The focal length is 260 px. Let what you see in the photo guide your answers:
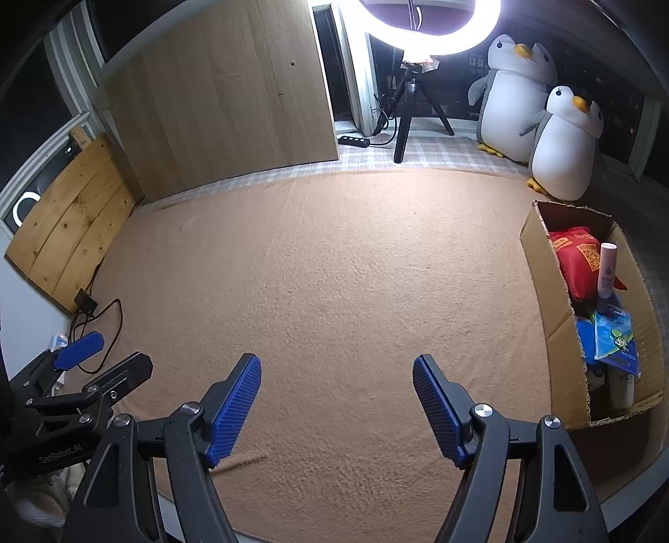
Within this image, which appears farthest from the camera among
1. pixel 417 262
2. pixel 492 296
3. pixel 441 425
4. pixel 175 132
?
pixel 175 132

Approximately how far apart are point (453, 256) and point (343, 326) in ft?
0.520

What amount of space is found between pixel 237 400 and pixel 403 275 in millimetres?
243

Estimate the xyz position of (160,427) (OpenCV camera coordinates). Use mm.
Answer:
(-59, 46, 62)

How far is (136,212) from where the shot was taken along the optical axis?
0.572 metres

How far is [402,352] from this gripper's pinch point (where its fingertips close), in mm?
134

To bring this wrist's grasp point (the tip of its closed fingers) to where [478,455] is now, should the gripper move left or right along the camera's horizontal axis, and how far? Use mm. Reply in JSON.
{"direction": "right", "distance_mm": 37}

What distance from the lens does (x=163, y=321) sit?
324 mm

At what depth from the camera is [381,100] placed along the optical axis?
410mm

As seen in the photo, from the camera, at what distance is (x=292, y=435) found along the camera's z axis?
0.217 metres

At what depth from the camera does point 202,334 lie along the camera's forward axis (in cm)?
29.9

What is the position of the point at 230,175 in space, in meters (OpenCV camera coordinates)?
(-0.237, -0.258, 0.506)

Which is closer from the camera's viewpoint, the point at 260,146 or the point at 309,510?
the point at 309,510

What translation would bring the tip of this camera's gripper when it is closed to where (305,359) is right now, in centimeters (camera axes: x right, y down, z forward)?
(-3.2, 3.5, 12.9)

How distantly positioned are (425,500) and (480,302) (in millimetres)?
211

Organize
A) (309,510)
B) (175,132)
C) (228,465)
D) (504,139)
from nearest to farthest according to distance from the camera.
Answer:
1. (309,510)
2. (228,465)
3. (504,139)
4. (175,132)

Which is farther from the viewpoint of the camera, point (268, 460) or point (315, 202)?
point (315, 202)

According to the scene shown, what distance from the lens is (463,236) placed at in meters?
0.304

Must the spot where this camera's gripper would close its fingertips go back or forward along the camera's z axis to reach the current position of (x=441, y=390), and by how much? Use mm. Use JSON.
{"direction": "back", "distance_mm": 47}

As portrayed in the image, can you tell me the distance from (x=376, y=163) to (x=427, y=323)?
0.321 m

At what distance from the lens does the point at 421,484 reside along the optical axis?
0.560 feet

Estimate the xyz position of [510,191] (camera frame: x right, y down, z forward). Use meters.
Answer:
(0.292, -0.164, 0.336)

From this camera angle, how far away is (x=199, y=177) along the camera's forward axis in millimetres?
512

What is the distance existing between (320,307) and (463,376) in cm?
17.0

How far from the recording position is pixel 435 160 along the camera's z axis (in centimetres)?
41.3

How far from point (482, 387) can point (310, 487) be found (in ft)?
0.614
